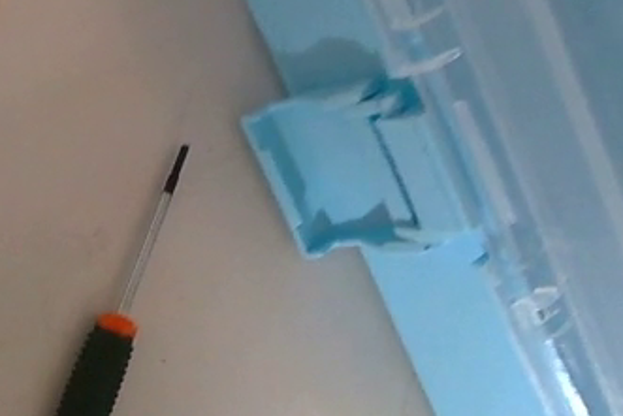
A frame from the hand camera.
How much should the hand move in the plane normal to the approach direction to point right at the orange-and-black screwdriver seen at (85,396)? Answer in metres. Move the gripper 0.047 metres left and 0.076 metres down.
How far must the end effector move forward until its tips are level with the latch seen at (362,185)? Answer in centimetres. Estimated 8.9 centimetres.
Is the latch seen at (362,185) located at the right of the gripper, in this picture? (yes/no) yes
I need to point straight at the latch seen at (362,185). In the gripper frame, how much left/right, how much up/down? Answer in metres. The alignment correction needed for the latch seen at (362,185) in the gripper's frame is 0.022 metres right and 0.027 metres down.
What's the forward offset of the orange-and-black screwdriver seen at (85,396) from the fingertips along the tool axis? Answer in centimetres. Still 6.7 centimetres.
